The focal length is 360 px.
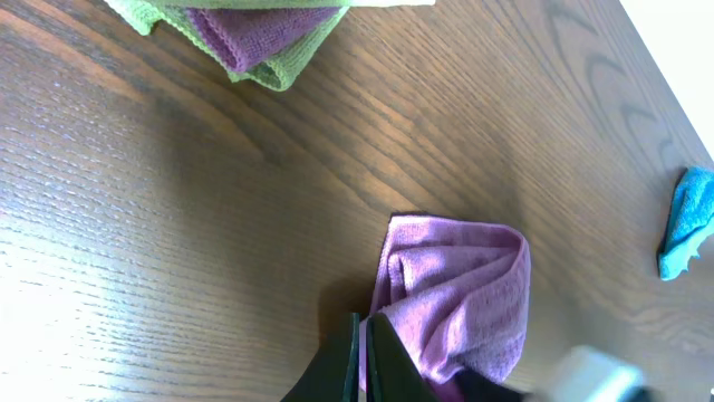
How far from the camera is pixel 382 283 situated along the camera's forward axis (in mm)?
255

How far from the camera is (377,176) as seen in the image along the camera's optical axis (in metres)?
0.250

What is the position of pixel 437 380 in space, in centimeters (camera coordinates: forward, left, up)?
(23.5, -5.1, -11.6)

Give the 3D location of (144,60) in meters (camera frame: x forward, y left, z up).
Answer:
(0.170, 0.102, 0.067)

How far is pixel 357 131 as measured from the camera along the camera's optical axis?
23.8 centimetres

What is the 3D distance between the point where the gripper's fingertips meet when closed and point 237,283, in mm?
127

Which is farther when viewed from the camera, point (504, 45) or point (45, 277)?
point (504, 45)

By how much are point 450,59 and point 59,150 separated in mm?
252

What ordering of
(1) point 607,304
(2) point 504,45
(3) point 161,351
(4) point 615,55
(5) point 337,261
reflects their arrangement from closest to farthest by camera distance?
(3) point 161,351
(5) point 337,261
(2) point 504,45
(4) point 615,55
(1) point 607,304

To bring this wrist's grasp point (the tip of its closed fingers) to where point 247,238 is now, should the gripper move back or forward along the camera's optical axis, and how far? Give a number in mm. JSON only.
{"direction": "forward", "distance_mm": 108}

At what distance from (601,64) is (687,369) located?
2.080 ft

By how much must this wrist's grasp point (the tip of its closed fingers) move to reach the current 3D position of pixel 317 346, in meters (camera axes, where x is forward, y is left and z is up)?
(0.139, 0.026, -0.060)

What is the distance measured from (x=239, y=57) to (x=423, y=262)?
7.10 inches

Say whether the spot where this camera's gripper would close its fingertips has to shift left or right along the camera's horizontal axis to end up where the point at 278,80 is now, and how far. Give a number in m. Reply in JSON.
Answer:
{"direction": "left", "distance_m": 0.038}

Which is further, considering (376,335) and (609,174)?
(609,174)

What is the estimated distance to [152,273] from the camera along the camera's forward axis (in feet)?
0.587

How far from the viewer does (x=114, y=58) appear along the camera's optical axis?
0.164 metres

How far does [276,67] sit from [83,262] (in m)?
0.125

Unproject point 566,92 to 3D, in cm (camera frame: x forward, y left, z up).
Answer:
(37.4, -21.5, 11.4)

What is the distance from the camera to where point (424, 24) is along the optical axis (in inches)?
10.36

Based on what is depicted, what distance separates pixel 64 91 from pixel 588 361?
0.256 metres

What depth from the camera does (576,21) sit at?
1.236ft

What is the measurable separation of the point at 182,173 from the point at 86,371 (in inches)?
4.00

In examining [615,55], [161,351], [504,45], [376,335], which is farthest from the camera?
[615,55]

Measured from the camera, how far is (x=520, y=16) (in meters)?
0.324

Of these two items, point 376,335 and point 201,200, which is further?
point 201,200

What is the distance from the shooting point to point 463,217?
0.302m
